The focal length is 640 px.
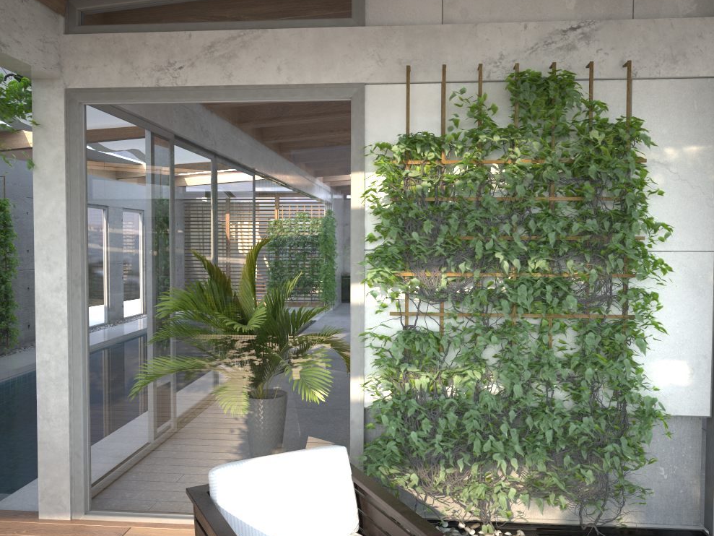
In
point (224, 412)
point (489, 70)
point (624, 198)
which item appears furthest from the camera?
point (224, 412)

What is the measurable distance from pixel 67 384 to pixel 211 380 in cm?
90

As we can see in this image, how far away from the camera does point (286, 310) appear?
3858 mm

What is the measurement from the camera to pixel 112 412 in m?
3.98

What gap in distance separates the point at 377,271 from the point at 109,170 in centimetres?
177

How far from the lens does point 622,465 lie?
140 inches

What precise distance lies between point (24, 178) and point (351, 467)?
31.3 ft

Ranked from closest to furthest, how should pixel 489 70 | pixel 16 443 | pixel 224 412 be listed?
pixel 489 70, pixel 224 412, pixel 16 443

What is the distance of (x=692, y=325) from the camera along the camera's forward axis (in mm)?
3627

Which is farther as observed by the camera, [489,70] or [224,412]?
[224,412]

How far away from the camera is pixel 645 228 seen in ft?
11.4

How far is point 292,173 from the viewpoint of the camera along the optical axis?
382 cm

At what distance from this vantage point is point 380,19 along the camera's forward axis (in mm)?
3719

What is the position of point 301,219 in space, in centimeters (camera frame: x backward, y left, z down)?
(-383, 33, -29)

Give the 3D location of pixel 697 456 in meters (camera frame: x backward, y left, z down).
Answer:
(-3.72, -1.98, 1.09)

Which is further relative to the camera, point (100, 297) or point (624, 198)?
point (100, 297)

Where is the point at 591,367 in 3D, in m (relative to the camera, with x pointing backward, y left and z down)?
(-3.48, -1.28, 0.54)

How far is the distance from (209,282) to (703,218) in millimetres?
2884

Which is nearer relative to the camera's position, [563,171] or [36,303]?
[563,171]

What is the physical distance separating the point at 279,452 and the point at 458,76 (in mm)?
2460

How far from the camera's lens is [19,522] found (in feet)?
12.9

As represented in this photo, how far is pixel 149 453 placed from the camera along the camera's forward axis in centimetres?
397

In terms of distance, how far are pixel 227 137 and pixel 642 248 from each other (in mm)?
2465
